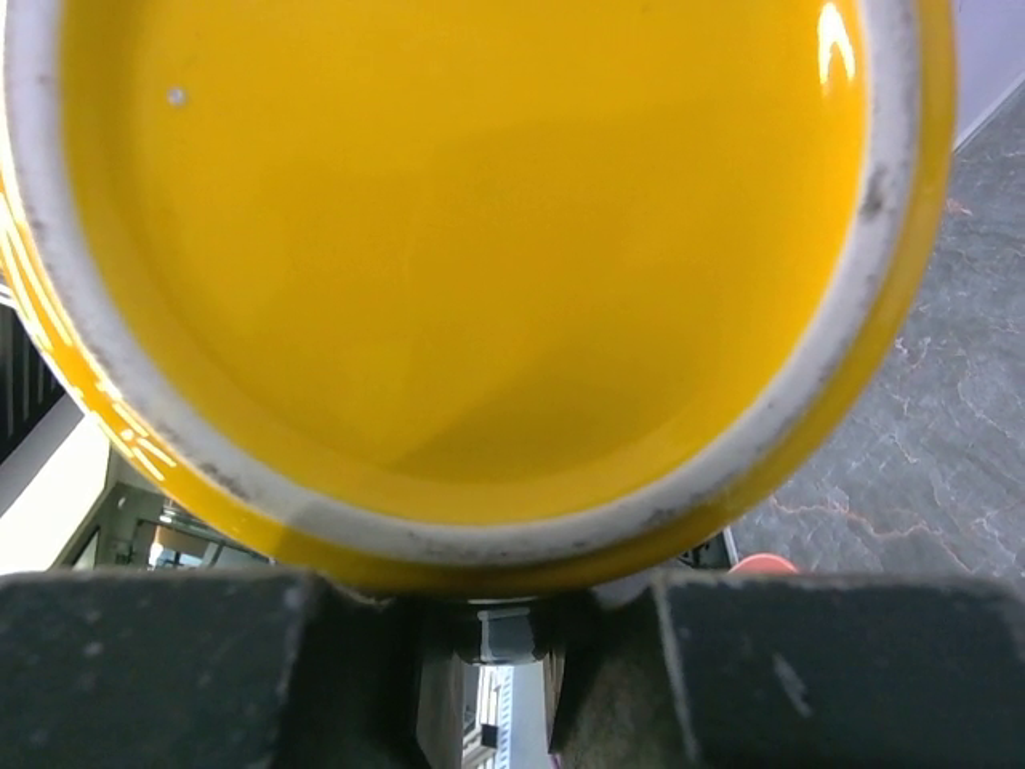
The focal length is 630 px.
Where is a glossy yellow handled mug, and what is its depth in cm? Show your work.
Position in the image: (471, 297)
Endpoints: (16, 297), (908, 297)
Apparent span = 908 - 16 = 892 px
Real span ≈ 8.5 cm
Depth = focal length · real span / apparent span = 630 · 8.5 / 892 = 6.0 cm
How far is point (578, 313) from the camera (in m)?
0.058
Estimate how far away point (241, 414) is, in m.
0.056
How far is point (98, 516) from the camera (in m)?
4.241
